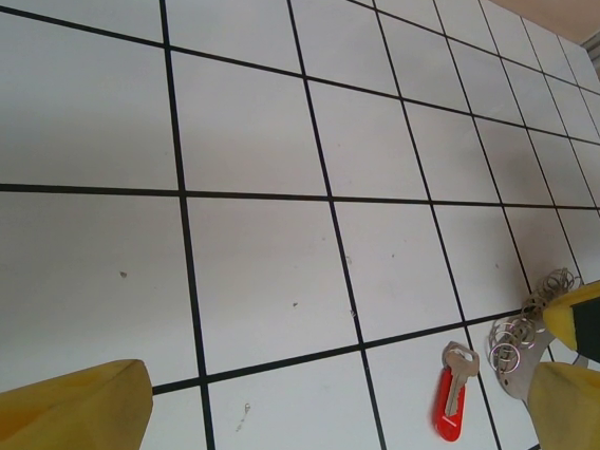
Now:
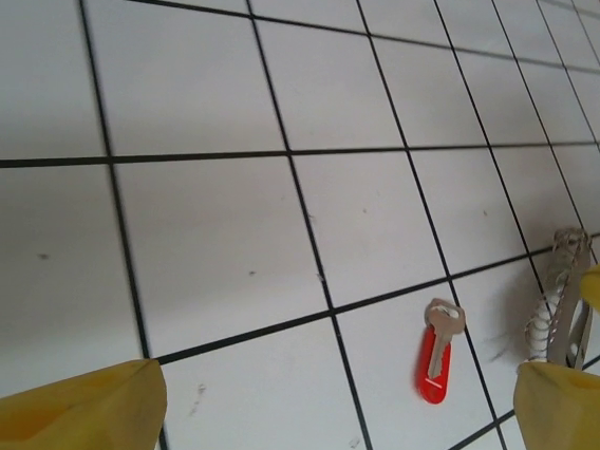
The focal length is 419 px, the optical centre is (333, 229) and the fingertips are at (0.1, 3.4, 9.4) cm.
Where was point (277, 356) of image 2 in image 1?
[313, 383]
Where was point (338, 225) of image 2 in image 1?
[370, 267]
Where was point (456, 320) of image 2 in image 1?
[471, 363]
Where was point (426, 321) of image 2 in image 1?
[444, 362]
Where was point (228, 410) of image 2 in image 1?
[269, 429]
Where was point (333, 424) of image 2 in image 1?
out of view
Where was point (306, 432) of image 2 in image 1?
out of view
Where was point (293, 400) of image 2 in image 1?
[325, 426]
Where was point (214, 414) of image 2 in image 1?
[257, 432]
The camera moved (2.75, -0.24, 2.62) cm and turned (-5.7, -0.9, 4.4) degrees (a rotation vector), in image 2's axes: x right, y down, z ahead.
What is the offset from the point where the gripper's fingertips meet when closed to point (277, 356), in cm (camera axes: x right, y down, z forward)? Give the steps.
In image 1: (313, 383)
Lens distortion: small
With the camera's turn undone = (313, 383) rotated by (5.7, 0.9, -4.4) degrees = (330, 338)
Disparity in x = 330 − 277 = 53 px
Pixels from centre = 330 − 333 = -3 px
Depth = (focal length × move right − pixels from centre × move ahead) / disparity = (419 × 2.75 − (-3) × 2.62) / 53 = (1152.25 − (-7.86)) / 53 = 1160.11 / 53 = 21.9 cm
Right of the camera = (x − centre x) × depth / focal length = (277 − 333) × 21.9 / 419 = -2.9 cm
Down from the camera = (y − centre y) × depth / focal length = (356 − 229) × 21.9 / 419 = 6.6 cm
Offset = (right, down, depth) − fingertips = (-2.9, 6.6, 21.9) − (0.1, 3.4, 9.4) = (-3.0, 3.2, 12.5) cm
Between the fingers? no
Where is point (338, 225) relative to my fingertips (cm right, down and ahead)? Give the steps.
In image 1: (370, 267)
Lens distortion: small
With the camera's turn undone = (370, 267) rotated by (5.7, 0.9, -4.4) degrees = (378, 222)
Disparity in x = 378 − 338 = 40 px
Pixels from centre = 378 − 333 = 45 px
Depth = (focal length × move right − pixels from centre × move ahead) / disparity = (419 × 2.75 − 45 × 2.62) / 40 = (1152.25 − 117.9) / 40 = 1034.35 / 40 = 25.9 cm
Right of the camera = (x − centre x) × depth / focal length = (338 − 333) × 25.9 / 419 = 0.3 cm
Down from the camera = (y − centre y) × depth / focal length = (225 − 229) × 25.9 / 419 = -0.2 cm
Offset = (right, down, depth) − fingertips = (0.3, -0.2, 25.9) − (0.1, 3.4, 9.4) = (0.2, -3.6, 16.5) cm
Between the fingers? no
